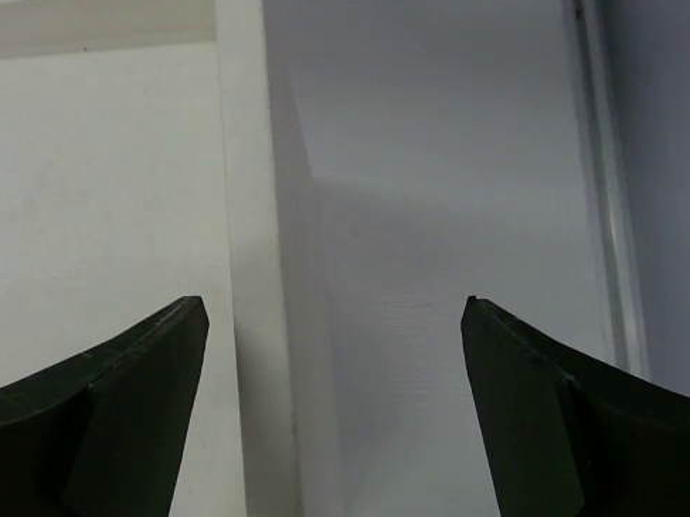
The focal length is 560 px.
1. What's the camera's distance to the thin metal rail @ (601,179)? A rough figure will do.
around 46 cm
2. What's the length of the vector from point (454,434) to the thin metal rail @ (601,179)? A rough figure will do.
around 24 cm
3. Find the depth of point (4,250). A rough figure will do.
around 18 cm
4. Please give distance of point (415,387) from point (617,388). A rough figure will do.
around 34 cm
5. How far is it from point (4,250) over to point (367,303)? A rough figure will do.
around 27 cm
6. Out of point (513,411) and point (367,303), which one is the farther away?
point (367,303)
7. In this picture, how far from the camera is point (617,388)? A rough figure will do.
around 8 cm
